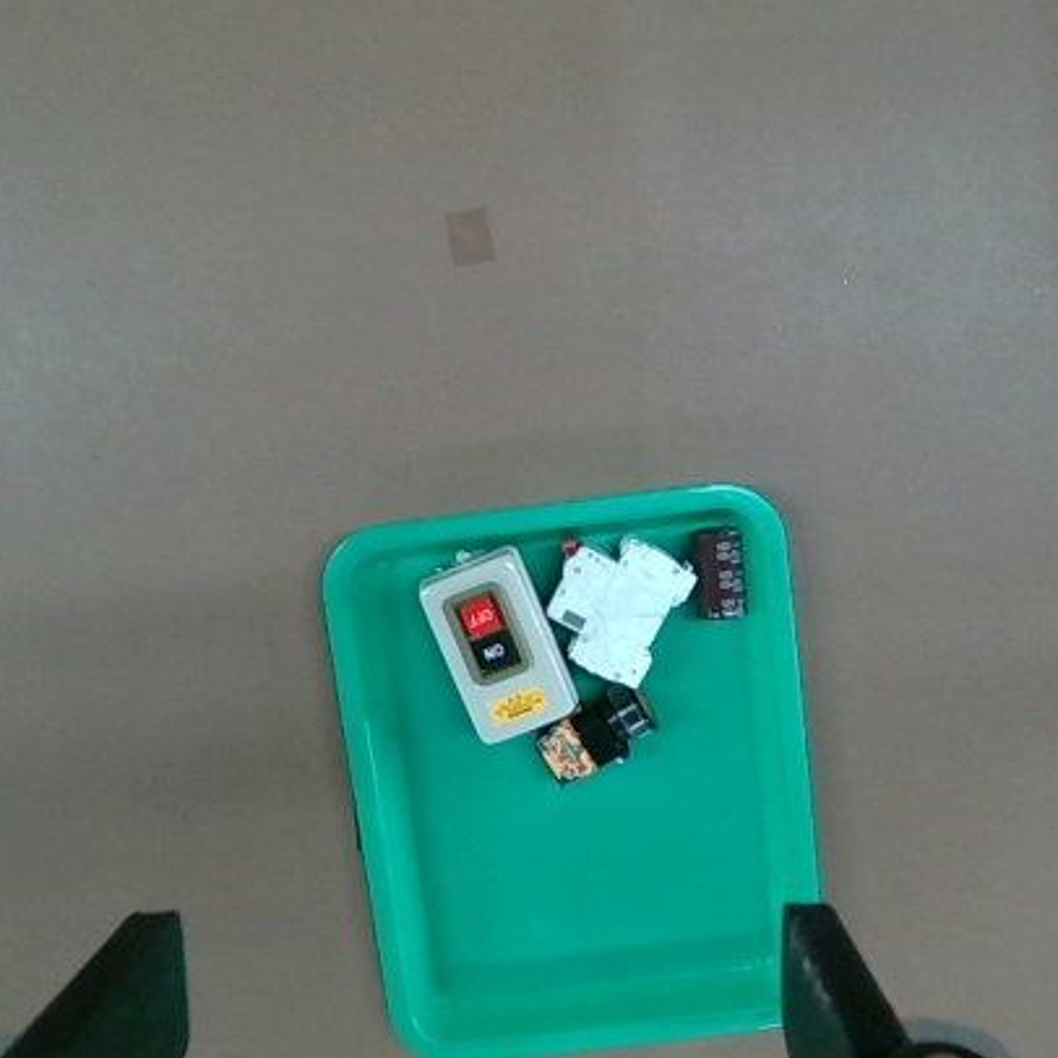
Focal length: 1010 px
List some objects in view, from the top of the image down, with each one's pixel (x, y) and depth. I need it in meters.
1. small black electronic component: [717, 558], 0.572 m
2. white plastic part: [613, 608], 0.564 m
3. small black electronic component: [598, 736], 0.581 m

